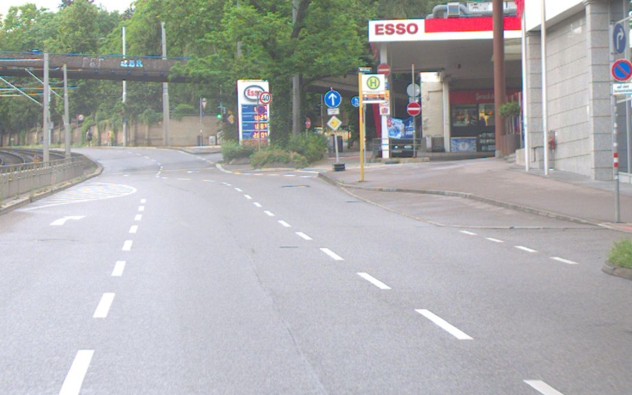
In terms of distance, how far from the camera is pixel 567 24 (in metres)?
65.7

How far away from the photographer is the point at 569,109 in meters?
65.4

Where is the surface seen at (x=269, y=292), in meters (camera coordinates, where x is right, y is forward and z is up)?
(-0.46, 20.55, -0.94)

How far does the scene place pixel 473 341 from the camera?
1575 cm

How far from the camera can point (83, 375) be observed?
13296 mm

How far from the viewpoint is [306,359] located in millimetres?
14648

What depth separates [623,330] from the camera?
17024 millimetres

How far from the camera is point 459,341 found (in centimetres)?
1585

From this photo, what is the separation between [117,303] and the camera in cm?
1953

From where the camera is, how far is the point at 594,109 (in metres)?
61.2
